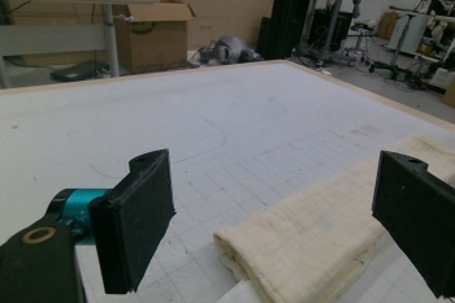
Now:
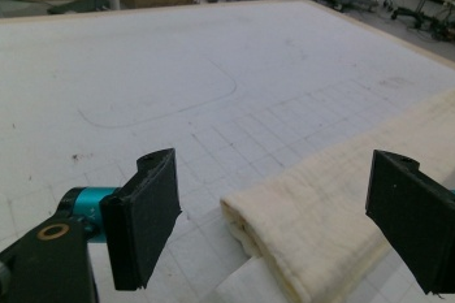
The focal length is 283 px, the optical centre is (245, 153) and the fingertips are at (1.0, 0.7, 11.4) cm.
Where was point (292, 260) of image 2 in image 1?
[273, 279]
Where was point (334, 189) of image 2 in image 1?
[310, 222]
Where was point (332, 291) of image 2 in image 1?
out of view
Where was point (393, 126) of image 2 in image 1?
[361, 168]
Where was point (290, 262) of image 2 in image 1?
[272, 281]
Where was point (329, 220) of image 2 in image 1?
[306, 248]
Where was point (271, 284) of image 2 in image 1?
[256, 300]
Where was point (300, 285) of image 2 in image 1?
[280, 299]
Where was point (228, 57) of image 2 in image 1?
[218, 114]
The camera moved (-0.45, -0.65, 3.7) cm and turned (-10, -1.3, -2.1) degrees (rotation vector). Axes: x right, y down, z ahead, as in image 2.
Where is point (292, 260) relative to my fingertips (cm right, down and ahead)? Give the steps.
In image 1: (273, 279)
Lens distortion: small
Corrected for the turn = (273, 279) rotated by (10, 1.3, 2.1) degrees = (274, 225)
Parallax in y = 225 - 260 = -35 px
Pixels from centre = 225 - 153 = 72 px
Depth = (focal length * move down - pixels from centre * move ahead) / parallax = (283 * (-0.65) - 72 * 3.7) / (-35) = (-183.95 - 266.4) / (-35) = -450.35 / (-35) = 12.9 cm
Right of the camera = (x - centre x) * depth / focal length = (292 - 245) * 12.9 / 283 = 2.1 cm
Down from the camera = (y - centre y) * depth / focal length = (260 - 153) * 12.9 / 283 = 4.9 cm
Offset = (right, down, depth) - fingertips = (2.1, 4.9, 12.9) - (1.0, 0.7, 11.4) = (1.1, 4.2, 1.5) cm
Would closing now pinch that exact spot? no
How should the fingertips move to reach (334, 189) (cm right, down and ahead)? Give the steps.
In image 1: (310, 222)
Lens distortion: small
Corrected for the turn = (310, 222) rotated by (10, 1.3, 2.1) degrees = (313, 174)
Parallax in x = 313 - 334 = -21 px
Pixels from centre = 313 - 245 = 68 px
Depth = (focal length * move right - pixels from centre * move ahead) / parallax = (283 * (-0.45) - 68 * 3.7) / (-21) = (-127.35 - 251.6) / (-21) = -378.95 / (-21) = 18.0 cm
Right of the camera = (x - centre x) * depth / focal length = (334 - 245) * 18.0 / 283 = 5.7 cm
Down from the camera = (y - centre y) * depth / focal length = (189 - 153) * 18.0 / 283 = 2.3 cm
Offset = (right, down, depth) - fingertips = (5.7, 2.3, 18.0) - (1.0, 0.7, 11.4) = (4.7, 1.6, 6.6) cm
Would closing now pinch that exact spot? no
